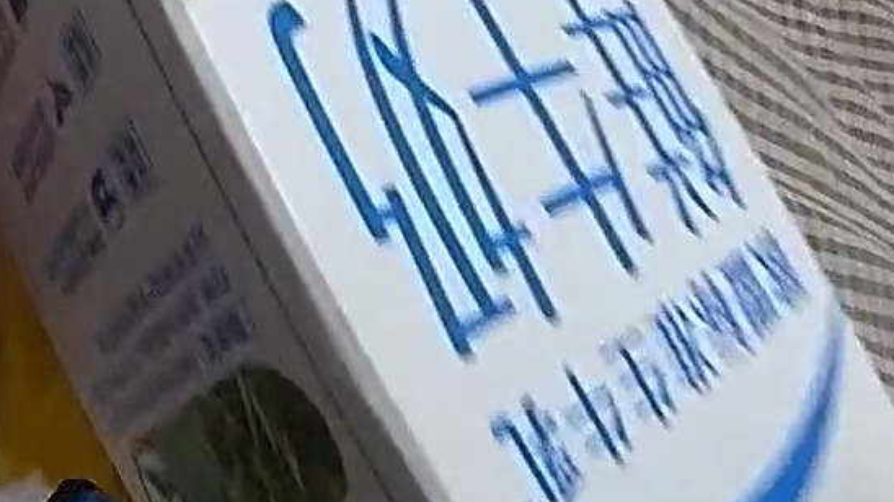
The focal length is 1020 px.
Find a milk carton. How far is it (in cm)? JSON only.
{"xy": [490, 401], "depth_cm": 10.8}
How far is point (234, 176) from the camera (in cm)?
10.3
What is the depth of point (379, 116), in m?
0.114
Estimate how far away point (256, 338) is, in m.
0.109
